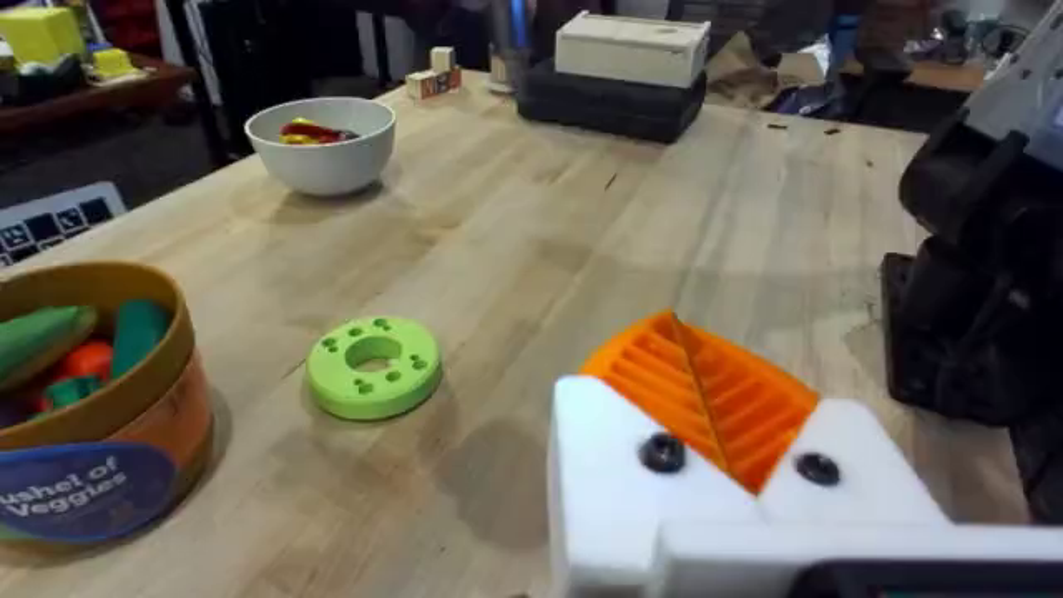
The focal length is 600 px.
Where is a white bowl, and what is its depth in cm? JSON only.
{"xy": [334, 168], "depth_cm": 59.4}
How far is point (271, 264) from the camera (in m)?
0.534
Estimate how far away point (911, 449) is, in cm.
37.3
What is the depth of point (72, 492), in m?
0.276
